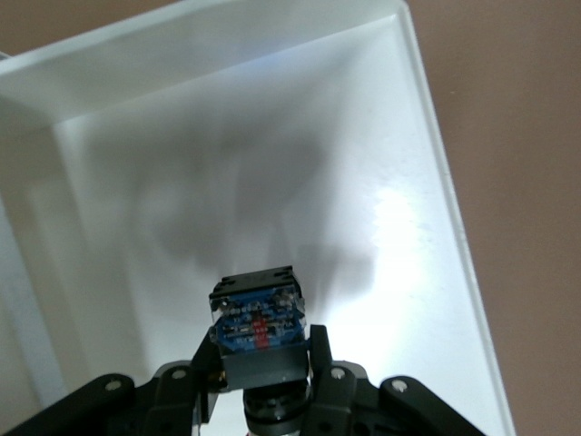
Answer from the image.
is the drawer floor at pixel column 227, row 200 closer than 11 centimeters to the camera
No
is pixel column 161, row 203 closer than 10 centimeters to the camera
No
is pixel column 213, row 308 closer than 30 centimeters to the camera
Yes
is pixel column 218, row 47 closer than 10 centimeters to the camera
No
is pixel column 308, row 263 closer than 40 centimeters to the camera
Yes
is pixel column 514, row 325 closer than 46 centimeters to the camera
Yes
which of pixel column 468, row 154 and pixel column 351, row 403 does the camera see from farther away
Pixel column 468, row 154
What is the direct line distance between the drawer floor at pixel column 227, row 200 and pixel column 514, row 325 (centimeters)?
Approximately 18.9 centimeters
